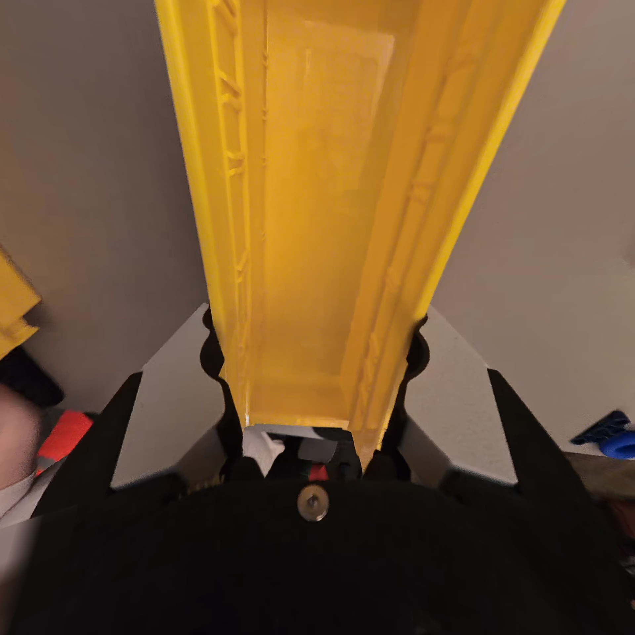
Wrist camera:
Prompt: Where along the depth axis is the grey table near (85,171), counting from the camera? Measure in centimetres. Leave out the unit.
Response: 20.1

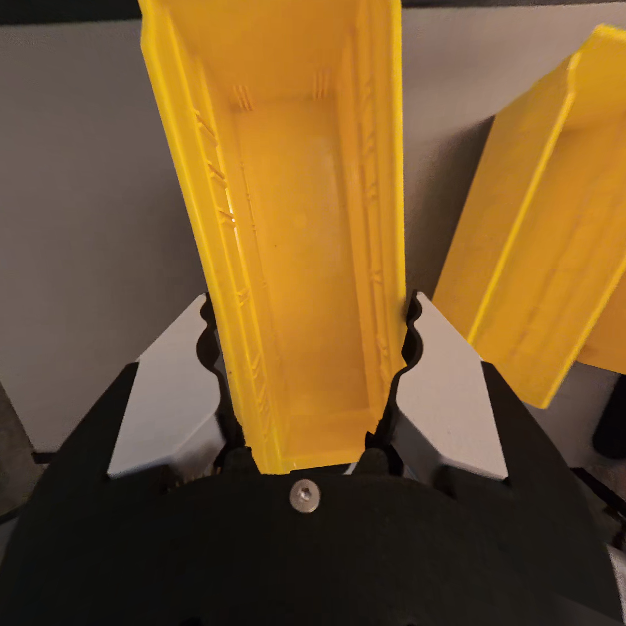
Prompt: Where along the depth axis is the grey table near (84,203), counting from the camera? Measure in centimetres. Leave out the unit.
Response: 27.6

